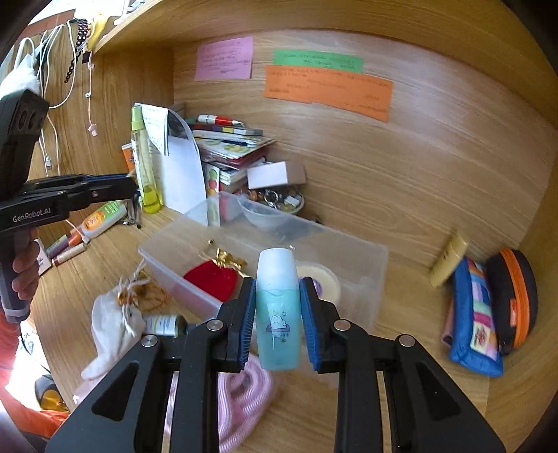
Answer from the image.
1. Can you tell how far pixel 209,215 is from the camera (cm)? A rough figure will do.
32
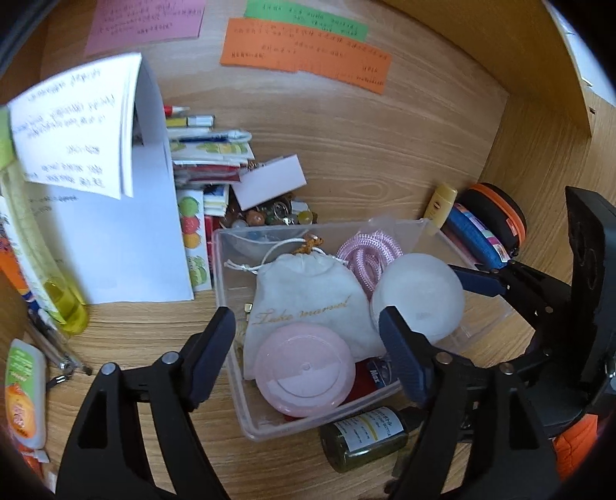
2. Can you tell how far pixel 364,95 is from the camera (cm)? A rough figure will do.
26
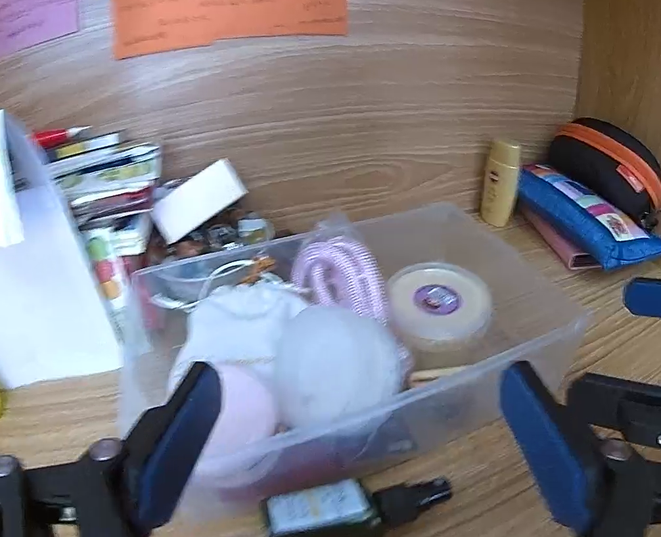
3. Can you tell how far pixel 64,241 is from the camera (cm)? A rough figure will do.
22
